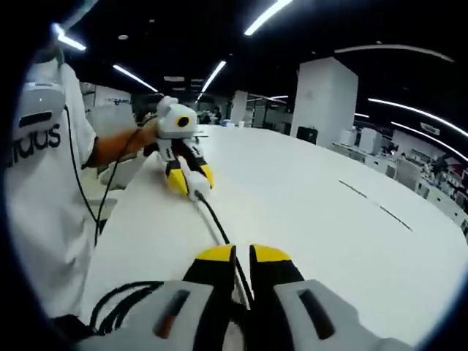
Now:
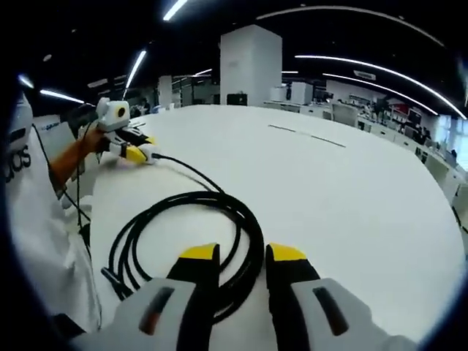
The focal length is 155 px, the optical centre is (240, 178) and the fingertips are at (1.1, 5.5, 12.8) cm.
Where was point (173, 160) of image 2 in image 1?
[210, 210]
